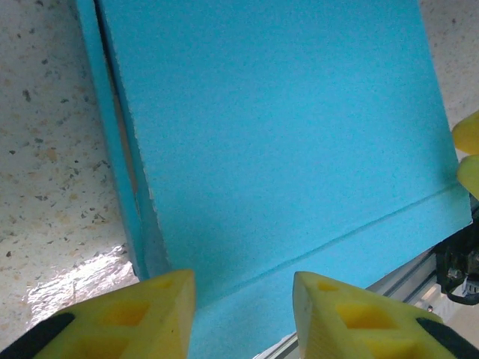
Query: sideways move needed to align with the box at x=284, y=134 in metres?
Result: 0.017 right
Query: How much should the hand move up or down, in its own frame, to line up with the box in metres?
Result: 0.033 up
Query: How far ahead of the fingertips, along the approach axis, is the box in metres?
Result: 0.053
